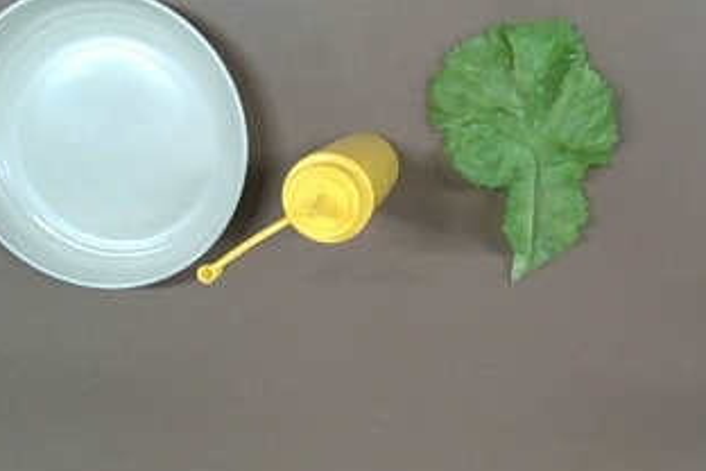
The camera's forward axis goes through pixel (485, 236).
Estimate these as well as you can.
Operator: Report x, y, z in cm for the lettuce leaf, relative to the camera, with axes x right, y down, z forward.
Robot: (2.3, -8.2, 56.5)
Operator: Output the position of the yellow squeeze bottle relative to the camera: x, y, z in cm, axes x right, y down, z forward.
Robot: (-7.5, -2.5, 43.8)
